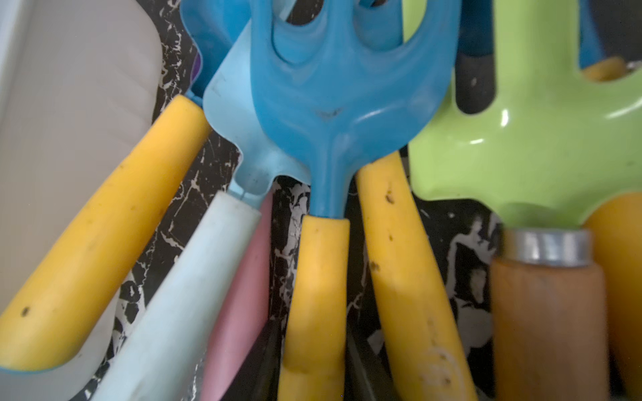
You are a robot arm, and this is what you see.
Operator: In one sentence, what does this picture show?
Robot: It shows a close-up of a jumble of colorful small gardening-style tools on a black, white-veined surface, with a gripper at the bottom edge.
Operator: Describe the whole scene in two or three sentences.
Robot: Several colorful hand tools, which look like toy or small gardening tools, lie close together on a black surface with white marble-like veins. Their heads are blue, light blue and green, and their handles include yellow, pale blue, pink and brown ones. A whitish rounded object sits along the left side, and the dark tips of a gripper show at the bottom.
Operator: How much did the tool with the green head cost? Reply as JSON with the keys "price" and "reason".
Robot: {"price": null, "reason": "The photo shows no price, so the cost of the green-headed tool can't be told from it."}
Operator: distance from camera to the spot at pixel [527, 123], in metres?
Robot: ~0.066 m.
